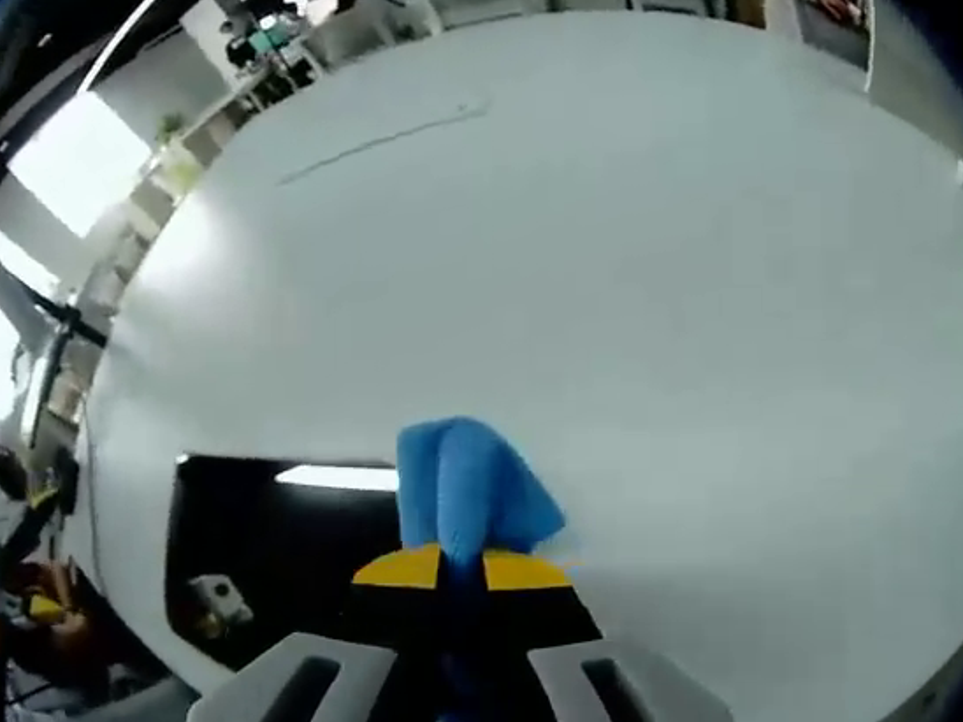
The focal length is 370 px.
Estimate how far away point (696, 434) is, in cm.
14.6
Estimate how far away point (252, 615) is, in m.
0.18
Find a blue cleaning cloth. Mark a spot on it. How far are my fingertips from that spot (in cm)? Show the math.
Where the fingertips would meet: at (475, 532), depth ≈ 12.8 cm
Blue cleaning cloth: at (468, 496), depth ≈ 10.8 cm
Forward = object depth − fingertip depth = 10.8 − 12.8 = -2.0 cm
Right of the fingertips ≈ -0.4 cm
Down from the fingertips ≈ -2.1 cm
Straight-line distance = √(forward² + right² + down²) = √((-2.0)² + (-0.4)² + (-2.1)²) = 2.9 cm
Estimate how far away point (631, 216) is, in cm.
20.8
